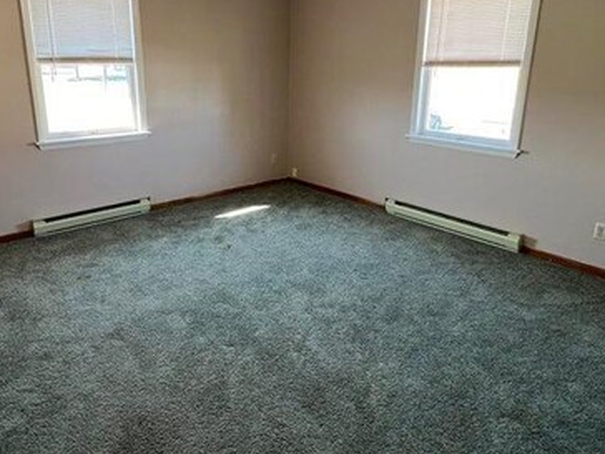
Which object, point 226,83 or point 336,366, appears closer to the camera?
point 336,366

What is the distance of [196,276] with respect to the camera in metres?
2.99

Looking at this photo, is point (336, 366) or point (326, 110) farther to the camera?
point (326, 110)

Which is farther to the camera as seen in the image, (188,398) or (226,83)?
(226,83)

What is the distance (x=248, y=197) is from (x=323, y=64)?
1.69 meters

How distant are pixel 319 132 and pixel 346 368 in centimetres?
318

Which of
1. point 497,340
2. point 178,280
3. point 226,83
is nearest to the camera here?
point 497,340

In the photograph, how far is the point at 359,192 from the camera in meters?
4.66

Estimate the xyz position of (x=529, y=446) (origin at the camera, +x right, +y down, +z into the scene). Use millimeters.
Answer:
(867, 832, 1839)

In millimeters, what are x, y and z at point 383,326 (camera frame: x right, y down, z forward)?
(444, 546, 2552)

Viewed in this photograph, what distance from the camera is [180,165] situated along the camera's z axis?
4337mm

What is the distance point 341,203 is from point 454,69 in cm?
172

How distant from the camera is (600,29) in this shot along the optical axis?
9.29 feet

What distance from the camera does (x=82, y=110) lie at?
11.6ft

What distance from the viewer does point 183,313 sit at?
101 inches

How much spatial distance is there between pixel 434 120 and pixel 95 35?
311cm

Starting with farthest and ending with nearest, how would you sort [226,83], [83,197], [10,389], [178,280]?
[226,83], [83,197], [178,280], [10,389]

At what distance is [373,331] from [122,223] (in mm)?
2536

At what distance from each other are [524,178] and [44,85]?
3930 millimetres

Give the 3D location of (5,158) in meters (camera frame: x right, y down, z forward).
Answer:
(-2.39, -0.56, 3.22)

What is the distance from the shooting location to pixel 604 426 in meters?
1.96

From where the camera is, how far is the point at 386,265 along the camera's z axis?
10.8 feet

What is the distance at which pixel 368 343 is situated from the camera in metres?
2.40
